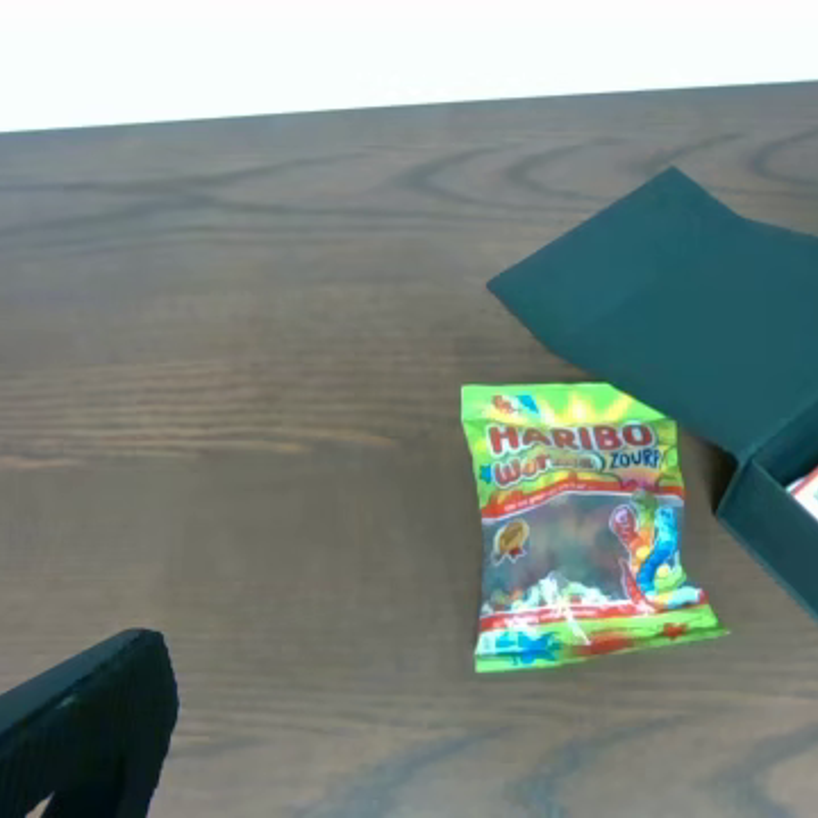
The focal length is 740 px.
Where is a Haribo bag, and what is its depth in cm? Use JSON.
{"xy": [587, 594], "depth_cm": 41.4}
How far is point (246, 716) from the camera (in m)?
0.418
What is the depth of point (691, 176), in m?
0.608
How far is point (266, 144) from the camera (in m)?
0.651
